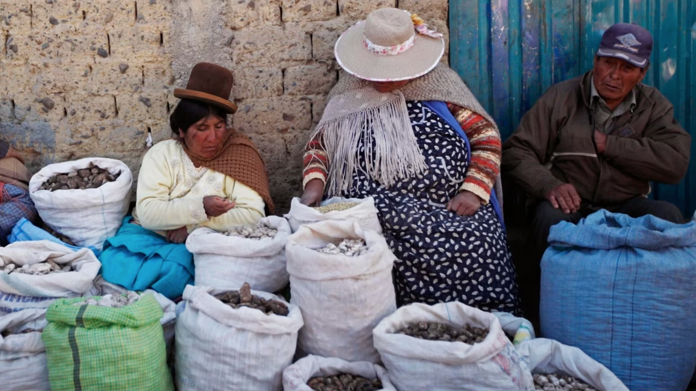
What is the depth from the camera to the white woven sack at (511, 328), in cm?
325.4
